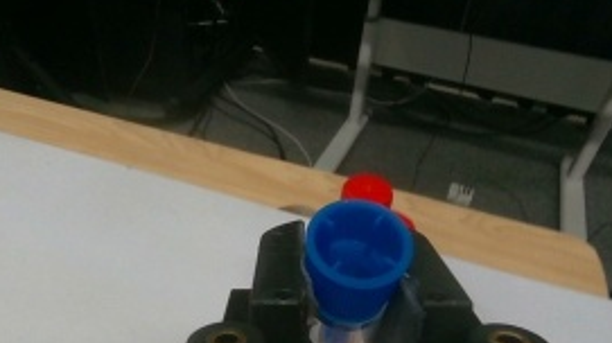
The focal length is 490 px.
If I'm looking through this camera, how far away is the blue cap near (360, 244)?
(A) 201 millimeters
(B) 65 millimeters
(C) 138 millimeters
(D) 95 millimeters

(D)

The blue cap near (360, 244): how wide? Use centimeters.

1.8 centimeters

